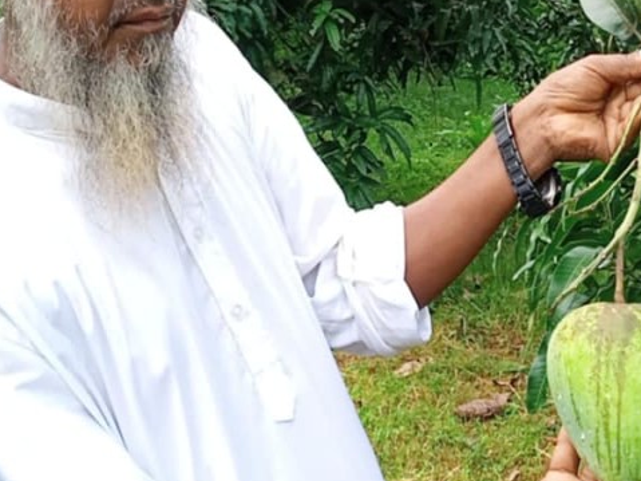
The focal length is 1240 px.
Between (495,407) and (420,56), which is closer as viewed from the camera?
(495,407)

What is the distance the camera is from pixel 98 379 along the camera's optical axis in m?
1.25

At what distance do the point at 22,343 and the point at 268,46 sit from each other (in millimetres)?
2779

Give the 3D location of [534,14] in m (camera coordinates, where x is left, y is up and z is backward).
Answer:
(-0.74, 0.79, -4.24)

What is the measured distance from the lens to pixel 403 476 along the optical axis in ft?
10.0

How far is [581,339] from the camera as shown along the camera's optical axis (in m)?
0.95

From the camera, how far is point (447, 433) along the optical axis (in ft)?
10.8

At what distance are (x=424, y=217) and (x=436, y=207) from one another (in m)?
0.02

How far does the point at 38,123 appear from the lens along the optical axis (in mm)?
1333

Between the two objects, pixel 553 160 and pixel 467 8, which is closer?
pixel 553 160

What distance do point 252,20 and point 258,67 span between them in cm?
26

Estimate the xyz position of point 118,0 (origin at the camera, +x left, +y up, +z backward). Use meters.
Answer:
(0.21, 0.25, -1.29)

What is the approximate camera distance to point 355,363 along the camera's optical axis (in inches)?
150

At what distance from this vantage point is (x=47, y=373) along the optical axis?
115cm

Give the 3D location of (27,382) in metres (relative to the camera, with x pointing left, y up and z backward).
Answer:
(0.26, -0.12, -1.12)

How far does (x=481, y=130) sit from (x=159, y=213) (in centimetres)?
483

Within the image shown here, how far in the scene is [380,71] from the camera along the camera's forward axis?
167 inches

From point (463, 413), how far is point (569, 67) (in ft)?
7.08

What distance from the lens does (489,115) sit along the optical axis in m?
6.86

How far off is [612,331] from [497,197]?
533mm

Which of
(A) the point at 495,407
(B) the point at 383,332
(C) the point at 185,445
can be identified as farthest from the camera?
(A) the point at 495,407

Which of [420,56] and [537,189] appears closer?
[537,189]

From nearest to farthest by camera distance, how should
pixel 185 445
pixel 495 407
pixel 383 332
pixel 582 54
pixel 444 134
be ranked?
pixel 185 445 → pixel 383 332 → pixel 495 407 → pixel 582 54 → pixel 444 134
